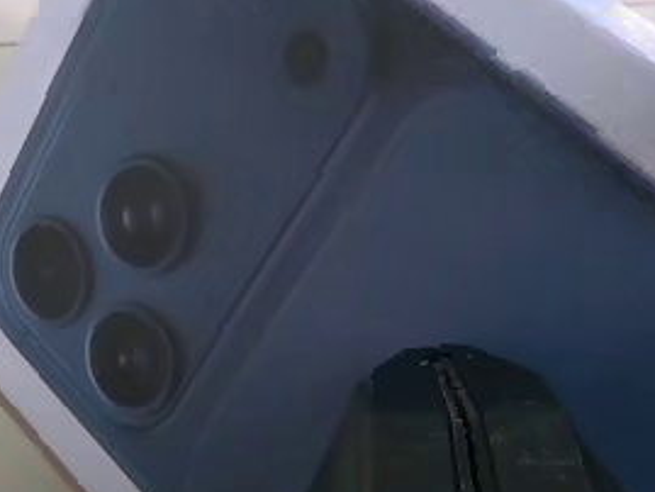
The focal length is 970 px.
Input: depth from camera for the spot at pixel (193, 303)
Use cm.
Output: 12.2 cm
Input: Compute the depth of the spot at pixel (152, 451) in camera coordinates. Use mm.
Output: 131 mm
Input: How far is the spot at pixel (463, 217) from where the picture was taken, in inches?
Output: 4.1 in
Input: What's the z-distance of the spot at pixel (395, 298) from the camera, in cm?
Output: 10.8 cm
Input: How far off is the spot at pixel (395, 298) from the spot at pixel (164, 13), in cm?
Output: 4.6 cm
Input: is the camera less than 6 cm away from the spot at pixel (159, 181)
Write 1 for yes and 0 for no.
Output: 0
